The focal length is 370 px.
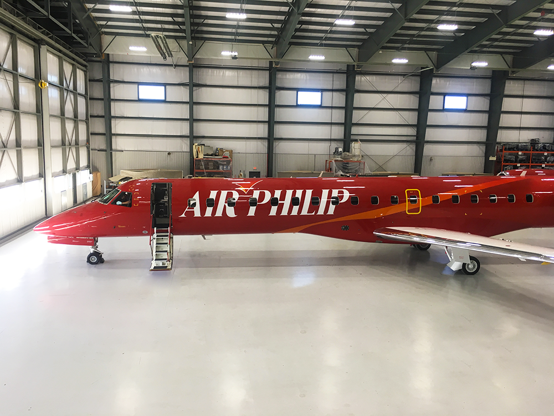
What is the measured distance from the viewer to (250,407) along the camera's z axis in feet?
18.1

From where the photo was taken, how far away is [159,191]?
37.7ft

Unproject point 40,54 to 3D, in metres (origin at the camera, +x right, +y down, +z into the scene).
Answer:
(-10.82, -7.02, 16.86)

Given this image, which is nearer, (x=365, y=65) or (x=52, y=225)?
(x=52, y=225)

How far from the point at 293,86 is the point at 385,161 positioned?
8706mm

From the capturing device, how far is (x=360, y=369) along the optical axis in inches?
256

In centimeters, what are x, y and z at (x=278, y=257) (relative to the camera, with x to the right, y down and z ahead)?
(5, 172, 1283)

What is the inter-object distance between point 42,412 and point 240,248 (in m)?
9.02

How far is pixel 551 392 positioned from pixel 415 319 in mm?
2773

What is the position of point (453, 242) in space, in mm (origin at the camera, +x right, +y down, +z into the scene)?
(4929, 952, 10312)

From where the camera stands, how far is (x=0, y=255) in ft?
40.1

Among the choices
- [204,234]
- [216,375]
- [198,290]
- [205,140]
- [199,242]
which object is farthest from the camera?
[205,140]

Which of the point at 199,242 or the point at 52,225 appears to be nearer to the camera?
the point at 52,225

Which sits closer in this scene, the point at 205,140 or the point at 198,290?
the point at 198,290

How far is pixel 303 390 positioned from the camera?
19.4 feet

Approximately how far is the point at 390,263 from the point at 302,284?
11.9 feet

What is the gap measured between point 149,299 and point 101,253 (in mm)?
3639

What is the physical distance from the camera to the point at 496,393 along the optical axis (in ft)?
19.4

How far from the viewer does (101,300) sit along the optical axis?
9.07 metres

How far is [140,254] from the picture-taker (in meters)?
13.0

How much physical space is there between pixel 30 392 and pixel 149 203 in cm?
638

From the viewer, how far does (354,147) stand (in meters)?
24.6

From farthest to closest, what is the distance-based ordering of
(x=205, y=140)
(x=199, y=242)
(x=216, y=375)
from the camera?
1. (x=205, y=140)
2. (x=199, y=242)
3. (x=216, y=375)
